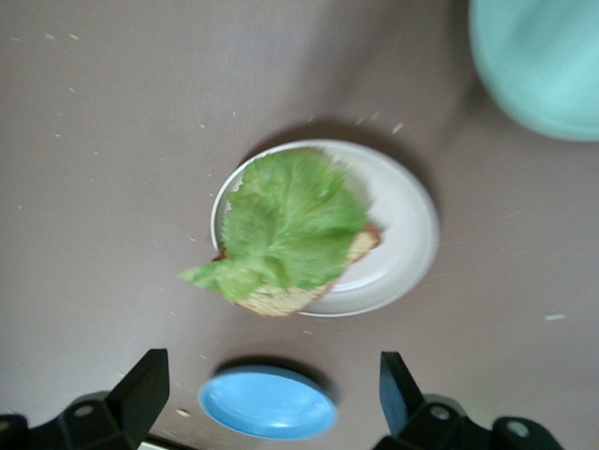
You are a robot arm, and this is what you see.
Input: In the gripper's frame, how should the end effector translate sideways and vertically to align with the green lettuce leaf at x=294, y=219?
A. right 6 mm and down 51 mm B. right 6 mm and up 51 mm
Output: B
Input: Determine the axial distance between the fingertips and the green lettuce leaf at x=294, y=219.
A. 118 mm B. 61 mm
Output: A
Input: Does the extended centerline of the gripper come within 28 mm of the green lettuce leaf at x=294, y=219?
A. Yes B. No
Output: B
